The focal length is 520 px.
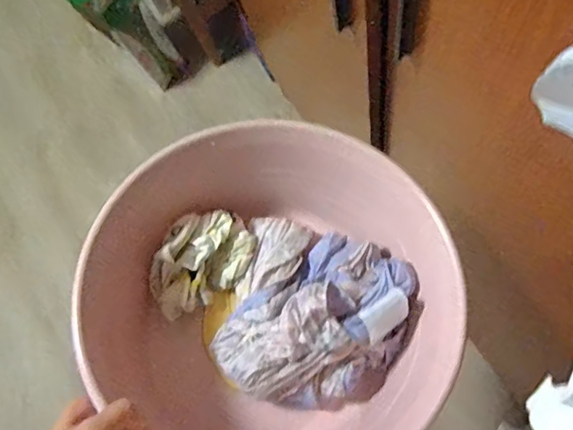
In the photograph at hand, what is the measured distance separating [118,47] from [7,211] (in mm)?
851

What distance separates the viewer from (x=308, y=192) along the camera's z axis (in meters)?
0.596

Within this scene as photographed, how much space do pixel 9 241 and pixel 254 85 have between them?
1.151 m

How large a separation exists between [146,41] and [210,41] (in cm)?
19.1

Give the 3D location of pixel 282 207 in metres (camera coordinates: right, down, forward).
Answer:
(-0.004, -0.009, 0.615)

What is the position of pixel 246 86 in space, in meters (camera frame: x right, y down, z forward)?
(-0.129, -0.414, 1.690)

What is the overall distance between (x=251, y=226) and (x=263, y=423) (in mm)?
210

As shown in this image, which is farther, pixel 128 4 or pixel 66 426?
pixel 128 4

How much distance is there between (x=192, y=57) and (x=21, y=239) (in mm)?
1026

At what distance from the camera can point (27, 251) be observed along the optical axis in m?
2.053

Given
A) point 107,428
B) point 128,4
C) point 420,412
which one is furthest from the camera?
point 128,4

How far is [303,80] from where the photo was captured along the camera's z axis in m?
1.663

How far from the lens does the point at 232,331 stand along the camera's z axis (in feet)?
1.709

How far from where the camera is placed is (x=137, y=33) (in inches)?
59.68

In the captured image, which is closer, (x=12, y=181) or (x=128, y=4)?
(x=128, y=4)

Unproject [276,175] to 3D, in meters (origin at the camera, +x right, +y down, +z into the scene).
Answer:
(-0.011, -0.044, 0.583)

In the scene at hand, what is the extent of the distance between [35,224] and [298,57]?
1199mm

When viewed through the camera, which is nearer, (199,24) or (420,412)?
(420,412)

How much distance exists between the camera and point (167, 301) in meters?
0.553

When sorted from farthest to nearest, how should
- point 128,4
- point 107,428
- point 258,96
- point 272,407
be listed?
point 258,96
point 128,4
point 272,407
point 107,428

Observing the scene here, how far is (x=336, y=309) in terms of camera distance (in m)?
0.497

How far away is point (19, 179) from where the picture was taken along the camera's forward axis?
1951mm

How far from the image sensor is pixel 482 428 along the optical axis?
1251 mm
